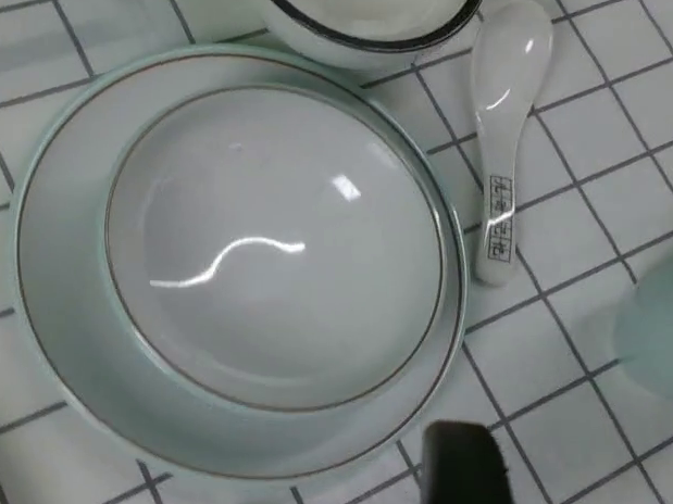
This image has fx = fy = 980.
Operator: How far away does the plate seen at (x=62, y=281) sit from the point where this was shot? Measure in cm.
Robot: Its depth is about 35.7 centimeters.
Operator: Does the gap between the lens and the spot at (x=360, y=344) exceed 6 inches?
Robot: yes
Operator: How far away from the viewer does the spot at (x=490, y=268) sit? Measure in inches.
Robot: 16.8 inches from the camera.
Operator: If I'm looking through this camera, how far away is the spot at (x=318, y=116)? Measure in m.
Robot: About 0.376 meters from the camera.
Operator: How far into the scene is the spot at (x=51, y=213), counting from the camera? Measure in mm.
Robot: The spot at (x=51, y=213) sits about 363 millimeters away.
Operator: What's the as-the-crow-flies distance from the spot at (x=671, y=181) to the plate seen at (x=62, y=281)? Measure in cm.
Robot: Looks like 29.6 centimeters.
